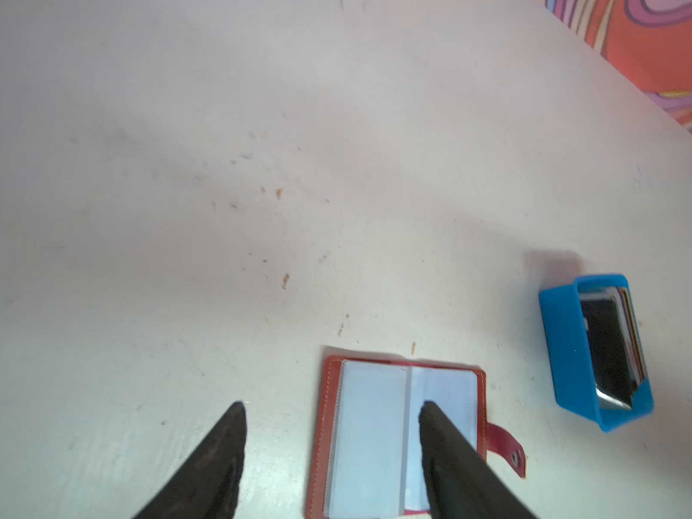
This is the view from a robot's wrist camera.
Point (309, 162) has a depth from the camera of 23.7 centimetres.
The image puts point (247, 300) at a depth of 20.2 centimetres.
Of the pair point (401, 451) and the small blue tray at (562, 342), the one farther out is the small blue tray at (562, 342).
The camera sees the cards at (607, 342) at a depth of 29.3 centimetres.
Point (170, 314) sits 18.2 centimetres from the camera.
